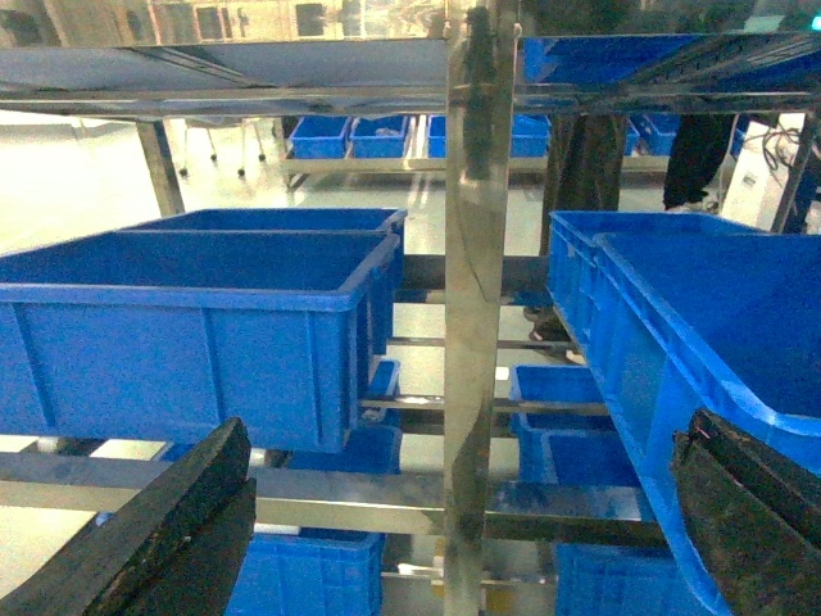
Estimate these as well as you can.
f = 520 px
Q1. Which way, and how far, should the hand shift sideways to be centered on the rack located at [477, 257]?
A1. Right 29 millimetres

Q2. From this vantage point, how far off is the rack located at [477, 257]?
A2. 340 millimetres

